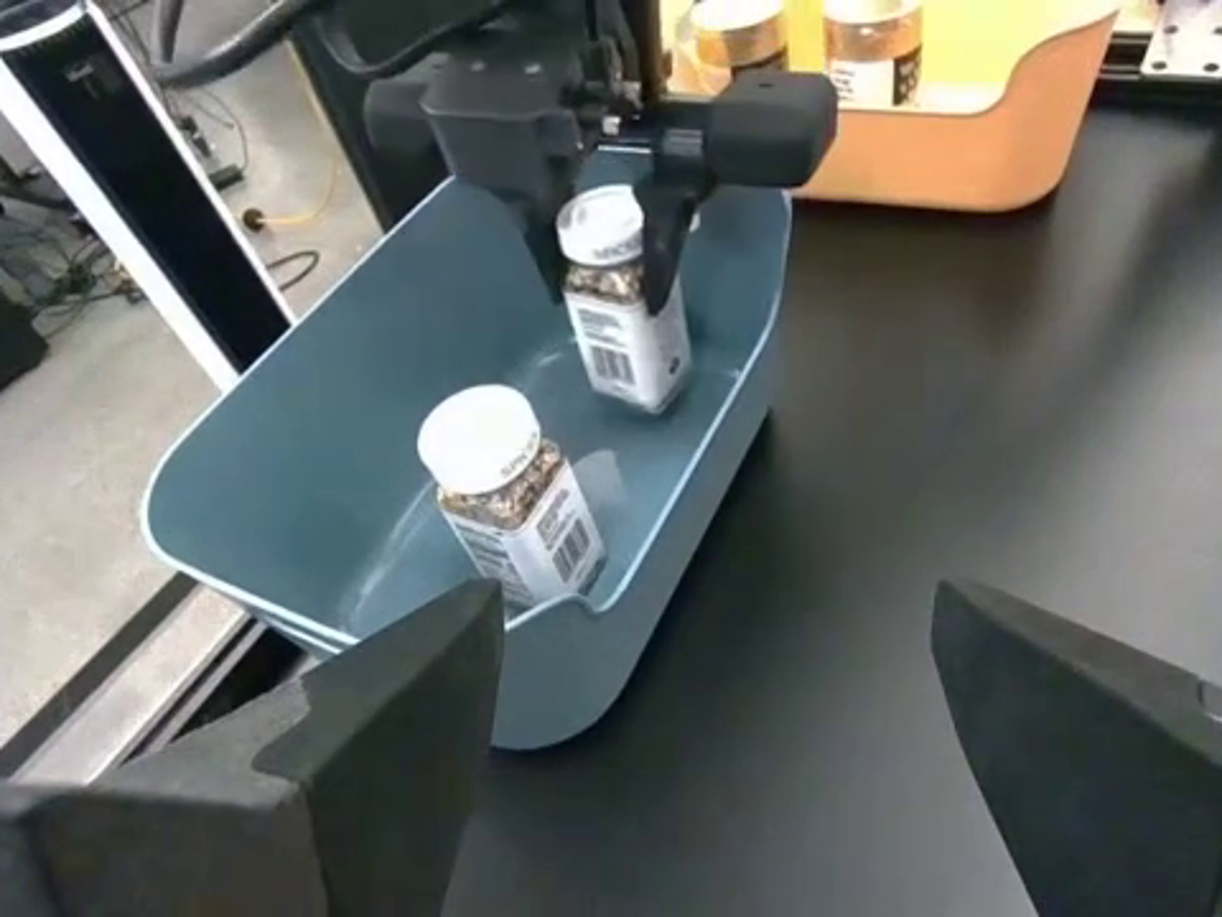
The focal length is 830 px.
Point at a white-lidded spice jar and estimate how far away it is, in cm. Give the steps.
Pixel: (518, 513)
Edges: (450, 526), (569, 467)
Size in the image = √((569 - 450)² + (526 - 467)²) = 133 px
Actual size ≈ 5.3 cm
Depth = focal length × actual size / size in the image = 830 × 5.3 / 133 = 33.1 cm
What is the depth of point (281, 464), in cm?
36.4
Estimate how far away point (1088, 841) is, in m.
0.076
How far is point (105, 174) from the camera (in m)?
1.083
